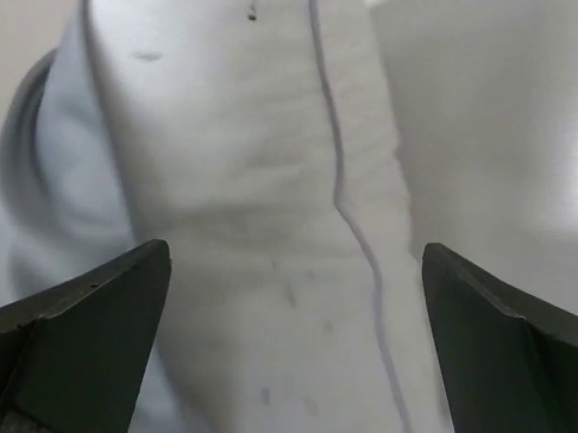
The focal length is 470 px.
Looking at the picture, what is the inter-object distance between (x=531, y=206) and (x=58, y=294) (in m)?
0.226

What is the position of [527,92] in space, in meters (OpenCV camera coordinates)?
(0.126, -0.066, 0.237)

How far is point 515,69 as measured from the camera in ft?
0.790

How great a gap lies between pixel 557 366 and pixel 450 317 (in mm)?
53

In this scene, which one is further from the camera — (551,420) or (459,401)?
(459,401)

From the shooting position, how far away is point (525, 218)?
9.56 inches

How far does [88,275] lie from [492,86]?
0.229 meters

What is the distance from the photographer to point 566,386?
0.065 m

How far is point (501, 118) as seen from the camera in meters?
0.249

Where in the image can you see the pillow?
(266, 207)

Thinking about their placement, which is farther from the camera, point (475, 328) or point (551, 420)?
point (475, 328)

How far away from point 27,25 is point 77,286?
30.45 inches

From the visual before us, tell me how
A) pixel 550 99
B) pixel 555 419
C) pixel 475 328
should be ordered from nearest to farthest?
pixel 555 419 < pixel 475 328 < pixel 550 99

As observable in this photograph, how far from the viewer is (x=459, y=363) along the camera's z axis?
0.113 meters

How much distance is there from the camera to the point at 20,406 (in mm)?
79

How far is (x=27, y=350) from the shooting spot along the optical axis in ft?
0.263

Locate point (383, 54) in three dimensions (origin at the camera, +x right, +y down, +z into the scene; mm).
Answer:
(64, -111, 310)

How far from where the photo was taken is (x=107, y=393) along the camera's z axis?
0.362 ft
